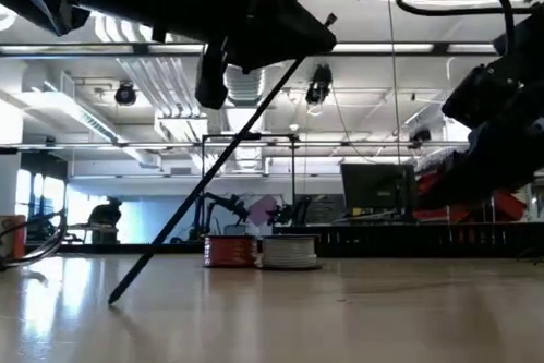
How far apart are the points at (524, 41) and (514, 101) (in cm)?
10.9
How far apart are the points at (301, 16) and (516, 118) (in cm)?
21.5
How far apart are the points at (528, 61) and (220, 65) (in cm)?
29.6
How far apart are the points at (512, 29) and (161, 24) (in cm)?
32.8
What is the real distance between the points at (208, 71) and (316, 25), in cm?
9.9
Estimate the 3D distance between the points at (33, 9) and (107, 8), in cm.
6.6
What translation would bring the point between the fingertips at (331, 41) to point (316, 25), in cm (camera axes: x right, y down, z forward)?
-1.6, -0.7, -1.6
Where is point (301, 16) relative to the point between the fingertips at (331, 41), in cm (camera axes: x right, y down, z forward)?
-2.9, -1.0, -2.3
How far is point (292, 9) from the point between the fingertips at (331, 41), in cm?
4.7
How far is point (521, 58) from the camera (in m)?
0.348
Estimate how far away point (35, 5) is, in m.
0.263
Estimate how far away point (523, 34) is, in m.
0.336
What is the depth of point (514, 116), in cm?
32.2
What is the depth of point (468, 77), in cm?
34.4
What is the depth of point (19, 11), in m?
0.268
